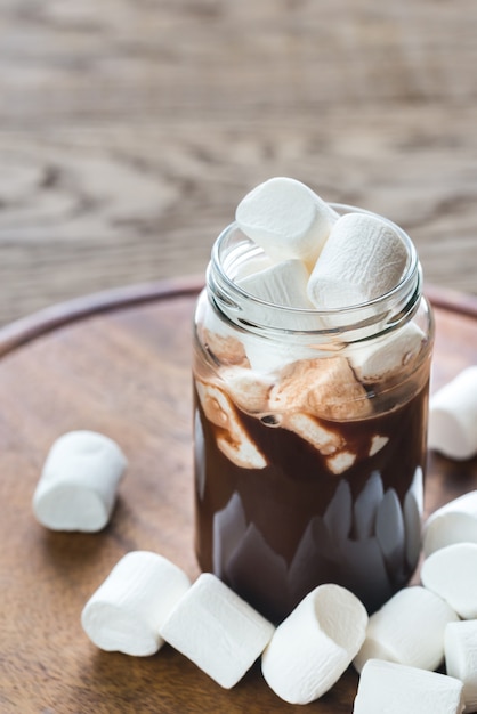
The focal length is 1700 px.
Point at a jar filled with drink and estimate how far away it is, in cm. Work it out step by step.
Pixel: (309, 400)
Edge pixels: (279, 619), (309, 188)
Size in pixels = sqrt((309 - 279)^2 + (619 - 188)^2) = 432 px
Real size: about 12.6 cm
Distance from the camera = focal length * real size / size in pixels = 1700 * 12.6 / 432 = 49.6 cm
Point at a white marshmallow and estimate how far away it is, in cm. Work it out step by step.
Pixel: (314, 644)
Edge pixels: (279, 696), (352, 593)
Size in pixels = sqrt((352 - 279)^2 + (696 - 593)^2) = 126 px
Real size: about 3.7 cm
Distance from the camera = focal length * real size / size in pixels = 1700 * 3.7 / 126 = 49.9 cm
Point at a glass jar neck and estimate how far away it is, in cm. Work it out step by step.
Pixel: (307, 318)
Edge pixels: (207, 284), (417, 309)
Size in pixels = sqrt((417 - 207)^2 + (309 - 284)^2) = 211 px
Real size: about 6.0 cm
Distance from the camera = focal length * real size / size in pixels = 1700 * 6.0 / 211 = 48.3 cm
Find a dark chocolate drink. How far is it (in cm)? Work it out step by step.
Pixel: (312, 506)
Edge pixels: (195, 532), (421, 484)
Size in pixels = sqrt((421 - 195)^2 + (532 - 484)^2) = 231 px
Real size: about 7.0 cm
Distance from the camera = focal length * real size / size in pixels = 1700 * 7.0 / 231 = 51.5 cm
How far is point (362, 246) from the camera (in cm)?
48.1
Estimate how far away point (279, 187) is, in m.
0.494
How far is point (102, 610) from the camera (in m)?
0.517
